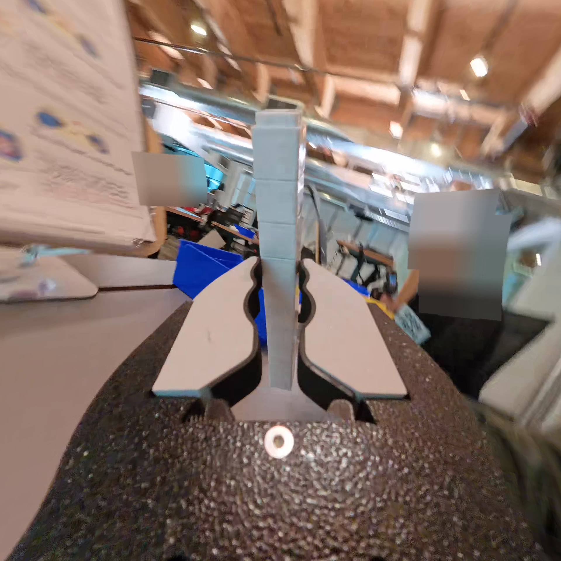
The depth of the spot at pixel (198, 363) is 7 centimetres.
The depth of the long white segmented bar near (278, 212) is 11 centimetres.
The depth of the spot at pixel (51, 47) is 27 centimetres.
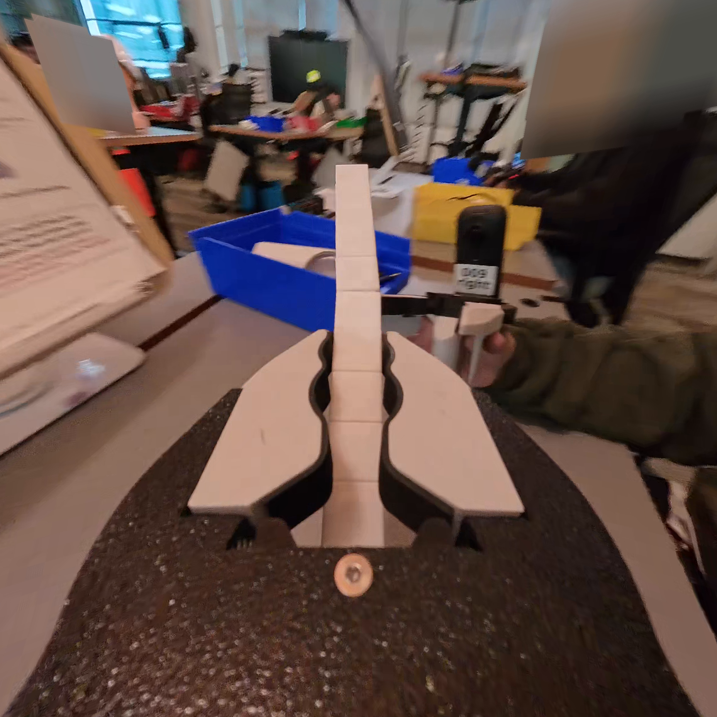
The depth of the spot at pixel (545, 449) is 33 centimetres.
The depth of the yellow bin near (446, 215) is 75 centimetres.
The depth of the grey table near (105, 452) is 29 centimetres.
